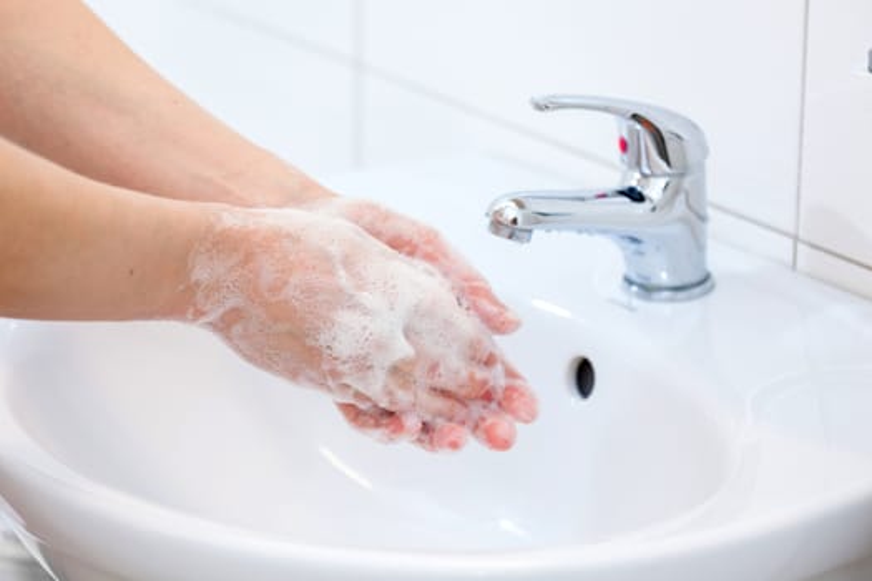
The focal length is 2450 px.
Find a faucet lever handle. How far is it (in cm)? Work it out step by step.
Pixel: (643, 133)
Opposite edges: (535, 97), (705, 160)
Span in the image = sqrt((705 - 535)^2 + (160 - 97)^2) = 181 px
True span: about 9.5 cm
Distance from the camera = focal length * true span / span in the image = 2450 * 9.5 / 181 = 128.6 cm
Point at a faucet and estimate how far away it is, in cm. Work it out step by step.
Pixel: (631, 205)
Opposite edges: (532, 103), (705, 238)
Span in the image = sqrt((705 - 532)^2 + (238 - 103)^2) = 219 px
True span: about 11.6 cm
Distance from the camera = focal length * true span / span in the image = 2450 * 11.6 / 219 = 129.8 cm
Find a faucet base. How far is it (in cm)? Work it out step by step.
Pixel: (670, 291)
Opposite edges: (627, 291), (713, 288)
Span in the image = sqrt((713 - 627)^2 + (291 - 288)^2) = 86 px
True span: about 4.7 cm
Distance from the camera = focal length * true span / span in the image = 2450 * 4.7 / 86 = 133.9 cm
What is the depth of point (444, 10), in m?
1.590
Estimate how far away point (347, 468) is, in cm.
140.0
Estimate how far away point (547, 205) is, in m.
1.261
